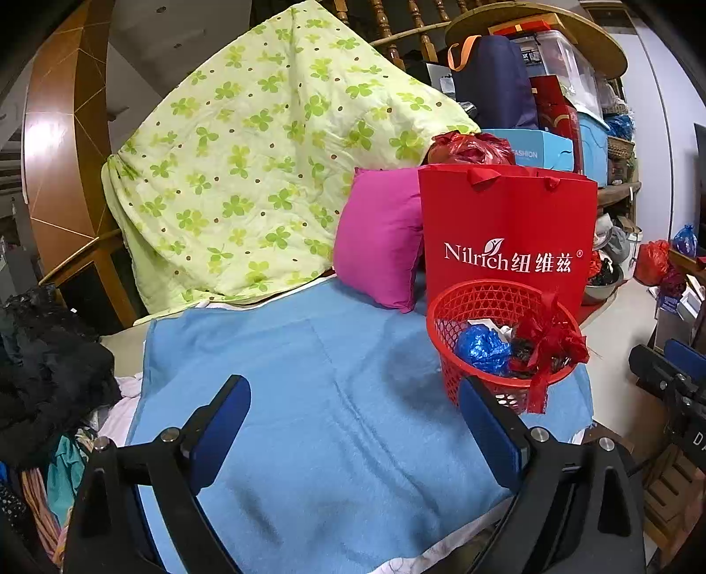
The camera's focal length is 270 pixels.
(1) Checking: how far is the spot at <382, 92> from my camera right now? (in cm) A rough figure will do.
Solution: Approximately 64 centimeters.
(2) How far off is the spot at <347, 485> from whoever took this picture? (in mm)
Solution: Approximately 295 millimeters.
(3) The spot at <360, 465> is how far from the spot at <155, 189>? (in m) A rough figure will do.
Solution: Approximately 1.14 meters.
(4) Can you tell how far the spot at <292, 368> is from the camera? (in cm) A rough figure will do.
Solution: Approximately 53 centimeters.
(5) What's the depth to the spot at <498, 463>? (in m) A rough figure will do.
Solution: Approximately 0.07 meters.
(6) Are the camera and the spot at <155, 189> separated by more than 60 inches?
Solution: No.
